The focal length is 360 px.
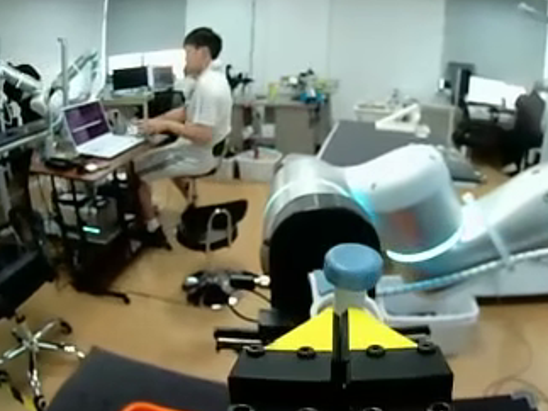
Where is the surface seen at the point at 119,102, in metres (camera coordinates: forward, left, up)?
(4.643, 2.238, 1.385)

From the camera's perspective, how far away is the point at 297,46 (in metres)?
4.358

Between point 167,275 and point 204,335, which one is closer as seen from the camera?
point 204,335

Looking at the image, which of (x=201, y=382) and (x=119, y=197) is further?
(x=119, y=197)

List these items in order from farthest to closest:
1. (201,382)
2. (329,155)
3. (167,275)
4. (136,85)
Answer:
(136,85), (167,275), (329,155), (201,382)

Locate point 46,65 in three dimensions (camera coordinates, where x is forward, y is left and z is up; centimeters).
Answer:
(422.2, 343.3, 190.2)

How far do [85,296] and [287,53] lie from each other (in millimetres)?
3805

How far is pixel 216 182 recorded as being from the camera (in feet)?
11.612

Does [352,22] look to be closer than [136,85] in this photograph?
Yes

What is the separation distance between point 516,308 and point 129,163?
2445 millimetres

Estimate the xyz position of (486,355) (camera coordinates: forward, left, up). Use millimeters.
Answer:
(1326, -921, -710)

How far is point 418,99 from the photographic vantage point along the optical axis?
14.689 ft

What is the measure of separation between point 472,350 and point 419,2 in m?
4.411

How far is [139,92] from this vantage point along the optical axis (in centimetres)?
491.4

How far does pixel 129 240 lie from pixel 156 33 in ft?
12.755

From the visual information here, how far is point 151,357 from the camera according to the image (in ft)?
4.795

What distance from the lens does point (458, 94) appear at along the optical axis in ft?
13.325

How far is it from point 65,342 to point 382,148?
188.2 cm

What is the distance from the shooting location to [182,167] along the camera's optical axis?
2192mm

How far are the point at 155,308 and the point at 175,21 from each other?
4493mm

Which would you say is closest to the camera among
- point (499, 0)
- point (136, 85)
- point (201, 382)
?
point (201, 382)

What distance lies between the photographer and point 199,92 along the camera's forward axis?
77.61 inches

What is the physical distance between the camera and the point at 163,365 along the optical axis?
1419 millimetres
